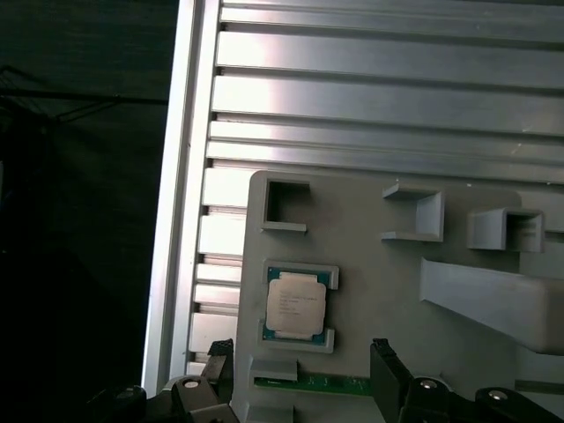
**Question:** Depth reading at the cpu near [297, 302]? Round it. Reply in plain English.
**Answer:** The depth of the cpu near [297, 302] is 26 centimetres.

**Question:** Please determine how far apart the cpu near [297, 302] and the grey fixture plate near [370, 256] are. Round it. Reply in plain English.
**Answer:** The distance separating the cpu near [297, 302] and the grey fixture plate near [370, 256] is roughly 7 centimetres.

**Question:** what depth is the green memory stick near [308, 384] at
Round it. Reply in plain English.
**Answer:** The green memory stick near [308, 384] has a depth from the camera of 25 centimetres.

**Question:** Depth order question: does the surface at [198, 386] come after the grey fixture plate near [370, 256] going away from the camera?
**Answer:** No.

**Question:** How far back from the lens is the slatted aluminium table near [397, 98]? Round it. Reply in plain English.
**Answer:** The camera's distance to the slatted aluminium table near [397, 98] comes out to 29 centimetres.

